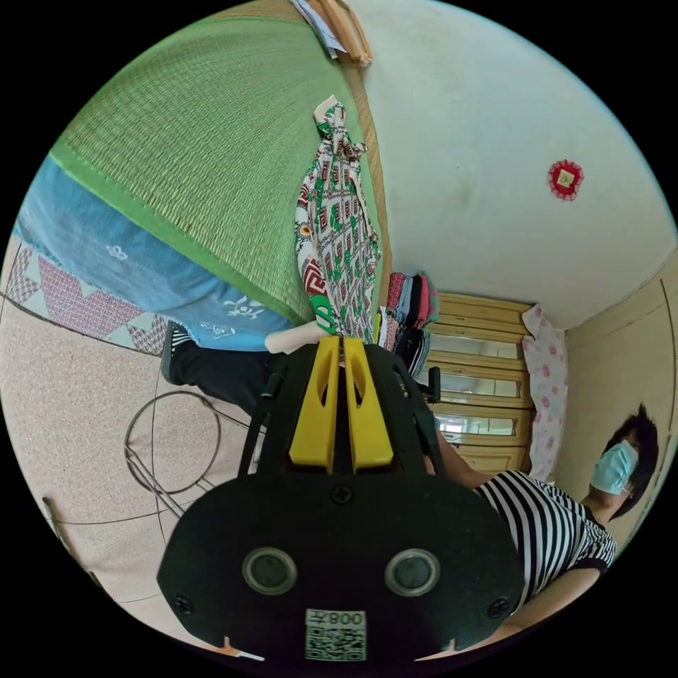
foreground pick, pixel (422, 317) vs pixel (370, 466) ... pixel (370, 466)
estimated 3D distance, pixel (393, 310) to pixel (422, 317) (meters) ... 0.24
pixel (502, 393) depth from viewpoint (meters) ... 1.54
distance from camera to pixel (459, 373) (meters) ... 1.67
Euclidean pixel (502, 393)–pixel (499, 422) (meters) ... 0.29
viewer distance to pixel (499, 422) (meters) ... 1.51
